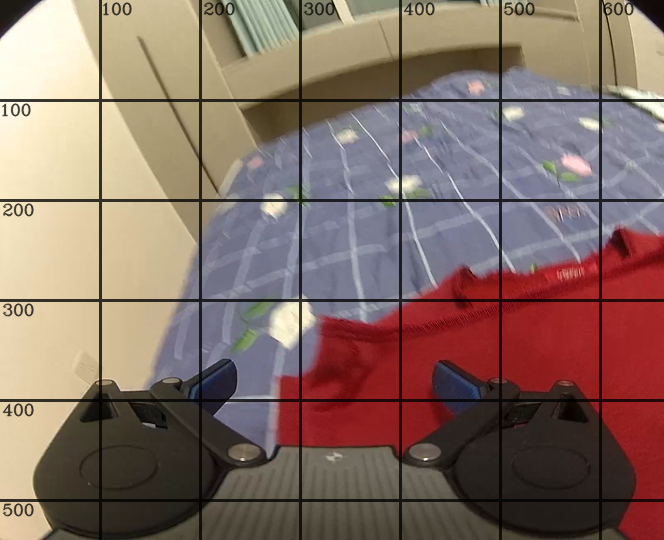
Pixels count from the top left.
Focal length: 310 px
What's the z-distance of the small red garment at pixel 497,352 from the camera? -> 0.161 m.
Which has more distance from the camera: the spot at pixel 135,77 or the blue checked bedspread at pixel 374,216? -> The spot at pixel 135,77.
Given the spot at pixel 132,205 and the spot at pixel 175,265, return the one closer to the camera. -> The spot at pixel 132,205.
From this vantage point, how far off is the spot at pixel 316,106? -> 1.299 m.
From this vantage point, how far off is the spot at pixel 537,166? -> 0.319 m.
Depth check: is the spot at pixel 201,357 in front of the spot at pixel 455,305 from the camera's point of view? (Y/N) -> N.
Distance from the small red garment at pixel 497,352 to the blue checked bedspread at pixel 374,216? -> 0.219 m.
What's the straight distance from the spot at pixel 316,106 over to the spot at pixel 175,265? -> 1.018 m.
